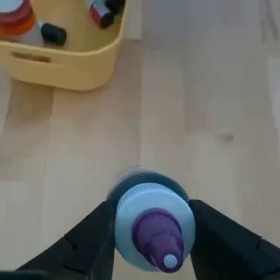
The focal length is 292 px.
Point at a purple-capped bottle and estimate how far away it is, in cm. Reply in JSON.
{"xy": [153, 227], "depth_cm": 8.5}
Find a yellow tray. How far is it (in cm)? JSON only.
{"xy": [62, 66], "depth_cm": 25.6}
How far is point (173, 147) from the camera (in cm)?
29.0
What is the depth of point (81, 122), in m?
0.296
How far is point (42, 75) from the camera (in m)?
0.281
